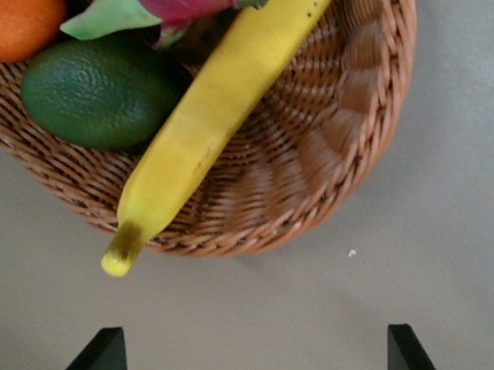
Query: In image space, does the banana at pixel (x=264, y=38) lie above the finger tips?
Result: Yes.
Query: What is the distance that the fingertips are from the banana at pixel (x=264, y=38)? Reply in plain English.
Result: Roughly 0.139 m.
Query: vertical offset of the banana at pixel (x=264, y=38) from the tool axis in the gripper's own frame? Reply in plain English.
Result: It's 0.119 m up in the gripper's frame.
